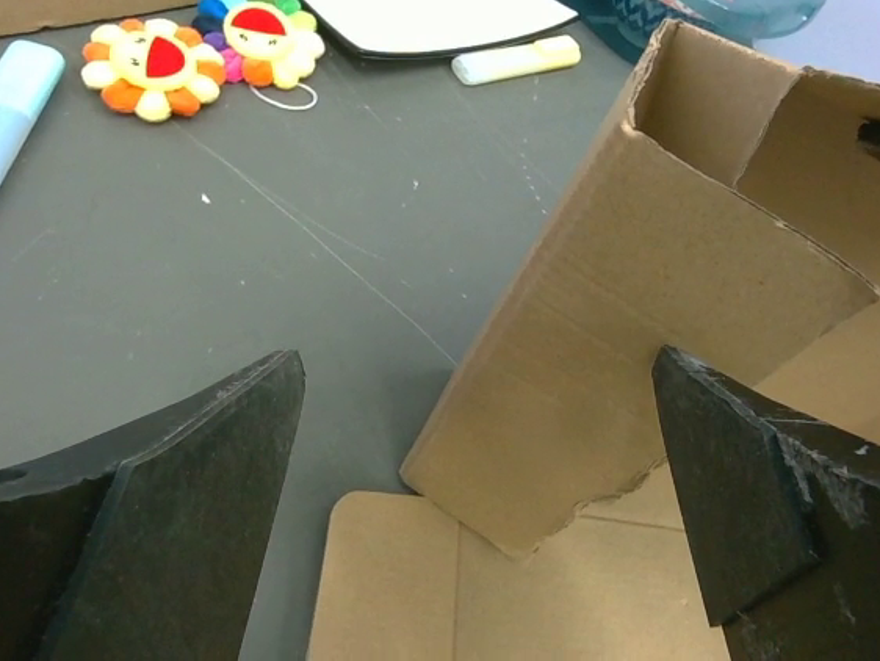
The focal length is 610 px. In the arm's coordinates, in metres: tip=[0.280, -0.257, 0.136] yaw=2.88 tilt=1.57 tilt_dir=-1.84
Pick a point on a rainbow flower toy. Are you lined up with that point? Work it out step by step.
Rainbow flower toy: at (270, 43)
Where the gripper would land if lowered vertically: (377, 519)
Offset right in the picture ≈ -0.096 m
Offset up in the picture ≈ 0.252 m
Picture right, in the arm's axes = (cos(yaw), sin(yaw)) = (cos(2.88), sin(2.88)) = (-0.966, 0.259)
Picture up, in the arm's axes = (-sin(yaw), cos(yaw)) = (-0.259, -0.966)
Move = offset right · picture right + offset up · picture up = -0.096 · (-0.966, 0.259) + 0.252 · (-0.259, -0.966) = (0.027, -0.268) m
Target = tip + move = (0.280, -0.257) + (0.027, -0.268) = (0.307, -0.525) m
Distance to move = √(0.027² + (-0.268)²) = 0.269 m
Lined up (within 0.02 m)? 0.269 ≥ 0.02, so no
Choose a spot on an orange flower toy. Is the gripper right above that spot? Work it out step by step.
Orange flower toy: at (152, 69)
Where the gripper would land if lowered vertically: (377, 519)
Offset right in the picture ≈ -0.143 m
Offset up in the picture ≈ 0.199 m
Picture right, in the arm's axes = (cos(yaw), sin(yaw)) = (cos(2.88), sin(2.88)) = (-0.966, 0.259)
Picture up, in the arm's axes = (-sin(yaw), cos(yaw)) = (-0.259, -0.966)
Move = offset right · picture right + offset up · picture up = -0.143 · (-0.966, 0.259) + 0.199 · (-0.259, -0.966) = (0.087, -0.229) m
Target = tip + move = (0.280, -0.257) + (0.087, -0.229) = (0.367, -0.486) m
Distance to move = √(0.087² + (-0.229)²) = 0.245 m
Lined up (within 0.02 m)? 0.245 ≥ 0.02, so no
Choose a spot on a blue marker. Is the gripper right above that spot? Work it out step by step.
Blue marker: at (13, 97)
Where the gripper would land if lowered vertically: (377, 519)
Offset right in the picture ≈ -0.189 m
Offset up in the picture ≈ 0.157 m
Picture right, in the arm's axes = (cos(yaw), sin(yaw)) = (cos(2.88), sin(2.88)) = (-0.966, 0.259)
Picture up, in the arm's axes = (-sin(yaw), cos(yaw)) = (-0.259, -0.966)
Move = offset right · picture right + offset up · picture up = -0.189 · (-0.966, 0.259) + 0.157 · (-0.259, -0.966) = (0.142, -0.201) m
Target = tip + move = (0.280, -0.257) + (0.142, -0.201) = (0.422, -0.458) m
Distance to move = √(0.142² + (-0.201)²) = 0.246 m
Lined up (within 0.02 m)? 0.246 ≥ 0.02, so no
